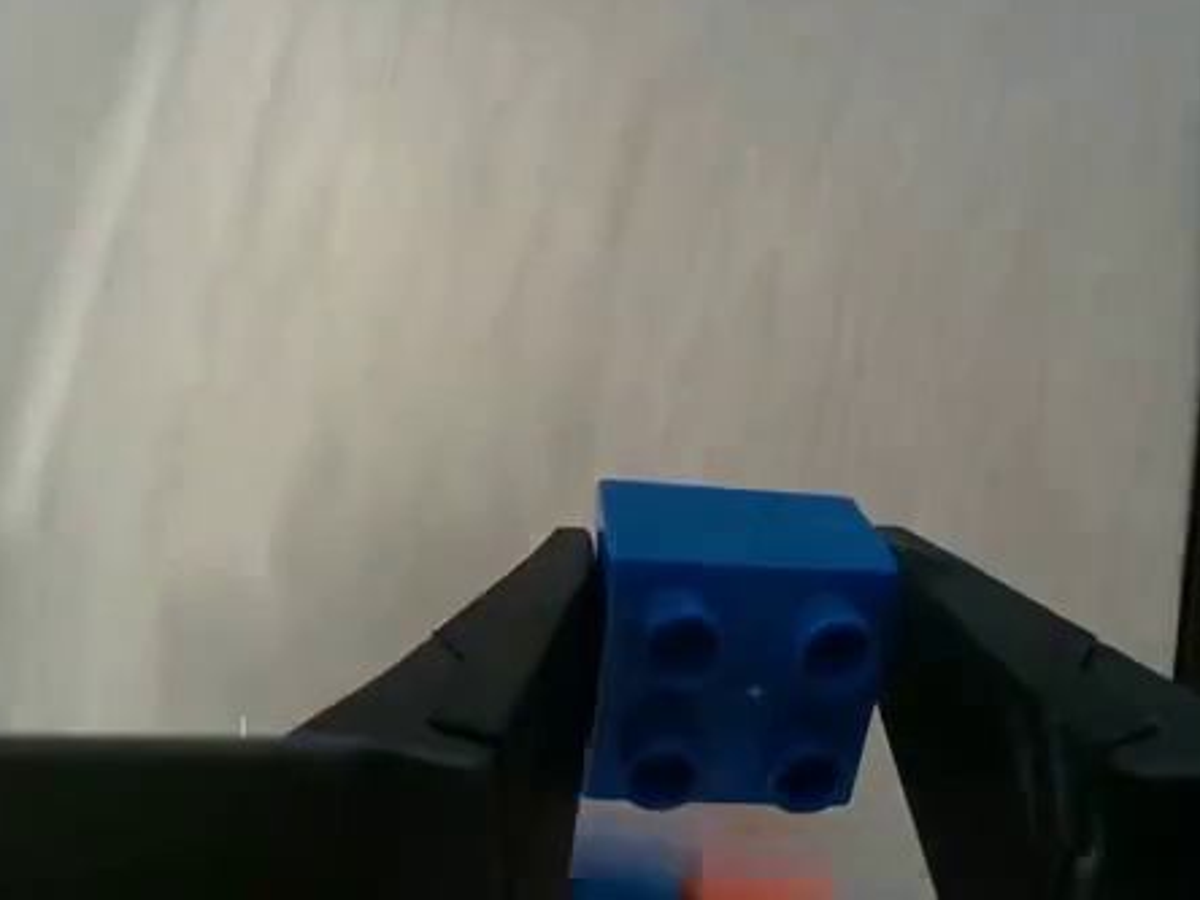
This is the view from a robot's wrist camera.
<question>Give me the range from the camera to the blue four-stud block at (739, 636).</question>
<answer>It's roughly 8.8 cm from the lens.</answer>
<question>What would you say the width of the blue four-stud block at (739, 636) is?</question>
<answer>2.9 cm wide.</answer>
